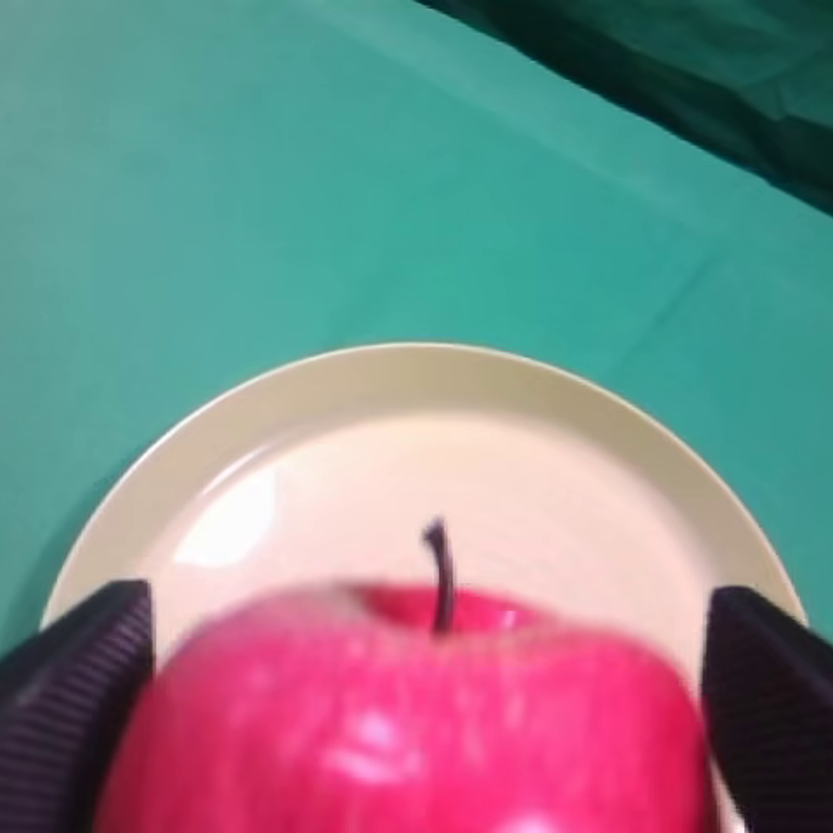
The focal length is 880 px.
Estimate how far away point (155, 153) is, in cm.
35.5
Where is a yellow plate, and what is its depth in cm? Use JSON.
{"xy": [393, 452], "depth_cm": 27.0}
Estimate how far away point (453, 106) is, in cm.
39.1
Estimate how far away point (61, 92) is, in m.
0.374
